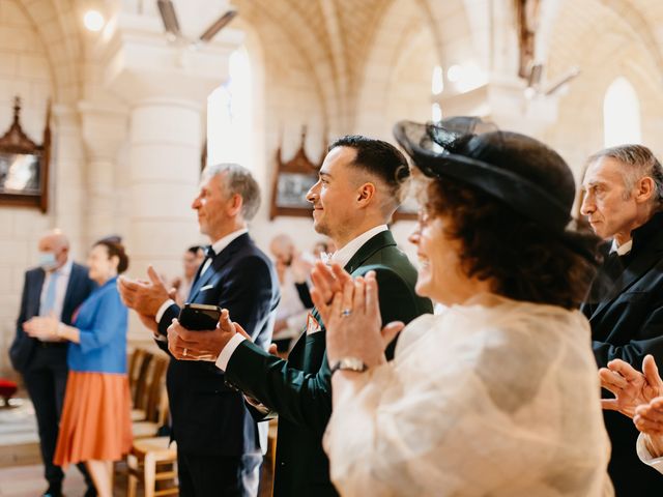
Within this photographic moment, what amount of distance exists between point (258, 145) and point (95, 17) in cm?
350

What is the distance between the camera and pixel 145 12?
4.57m

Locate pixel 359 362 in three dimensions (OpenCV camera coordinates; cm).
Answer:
(5, 21, 119)

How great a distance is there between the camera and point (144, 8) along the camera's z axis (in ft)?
15.0

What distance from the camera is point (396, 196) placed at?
1.99 meters

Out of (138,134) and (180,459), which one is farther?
(138,134)

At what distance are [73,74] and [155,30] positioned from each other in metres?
4.55

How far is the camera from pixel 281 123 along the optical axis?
10.2m

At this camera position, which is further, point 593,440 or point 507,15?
point 507,15

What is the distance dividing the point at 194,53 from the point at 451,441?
13.7 feet

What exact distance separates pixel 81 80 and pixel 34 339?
499 centimetres

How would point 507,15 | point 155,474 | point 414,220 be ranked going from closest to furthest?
1. point 155,474
2. point 507,15
3. point 414,220

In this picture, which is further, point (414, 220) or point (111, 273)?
point (414, 220)

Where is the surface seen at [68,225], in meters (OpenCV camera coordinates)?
(-3.45, -0.31, 8.63)

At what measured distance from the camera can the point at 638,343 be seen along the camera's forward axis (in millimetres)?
1955

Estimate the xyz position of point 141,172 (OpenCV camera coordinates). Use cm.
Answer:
(-138, -55, 475)

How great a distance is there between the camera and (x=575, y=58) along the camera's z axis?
12047 millimetres

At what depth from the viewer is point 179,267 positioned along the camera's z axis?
4.88 metres

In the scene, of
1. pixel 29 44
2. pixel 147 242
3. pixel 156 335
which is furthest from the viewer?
pixel 29 44

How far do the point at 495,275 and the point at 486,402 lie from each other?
0.79ft

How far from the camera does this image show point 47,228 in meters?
8.62

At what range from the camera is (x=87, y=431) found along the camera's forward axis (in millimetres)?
3891

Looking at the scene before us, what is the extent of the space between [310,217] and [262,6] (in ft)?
10.8
